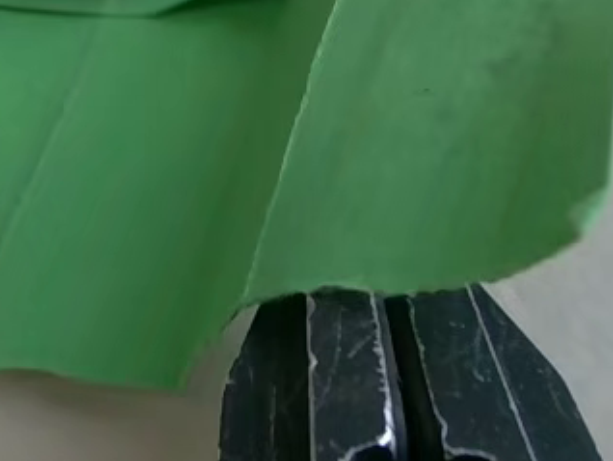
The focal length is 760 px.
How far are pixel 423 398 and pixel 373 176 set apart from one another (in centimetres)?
2.9

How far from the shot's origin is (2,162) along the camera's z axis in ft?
0.482

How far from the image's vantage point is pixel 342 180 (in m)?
0.087

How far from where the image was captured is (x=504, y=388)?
66mm

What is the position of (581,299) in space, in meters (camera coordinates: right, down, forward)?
(0.038, 0.010, 0.107)

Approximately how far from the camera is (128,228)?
13.0 cm

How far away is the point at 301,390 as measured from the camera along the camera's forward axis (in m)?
0.065

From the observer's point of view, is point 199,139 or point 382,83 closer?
point 382,83

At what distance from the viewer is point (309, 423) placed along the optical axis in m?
0.062

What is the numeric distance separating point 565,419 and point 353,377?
18mm

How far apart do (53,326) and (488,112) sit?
0.256 feet

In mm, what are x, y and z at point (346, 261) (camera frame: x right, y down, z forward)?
(4, 3, 79)

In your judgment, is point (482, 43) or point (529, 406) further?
point (482, 43)

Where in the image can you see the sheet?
(272,114)

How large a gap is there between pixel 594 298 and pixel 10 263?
0.096 metres

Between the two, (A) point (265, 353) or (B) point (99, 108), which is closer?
(A) point (265, 353)

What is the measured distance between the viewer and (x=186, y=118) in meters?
0.137

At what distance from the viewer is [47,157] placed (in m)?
0.144
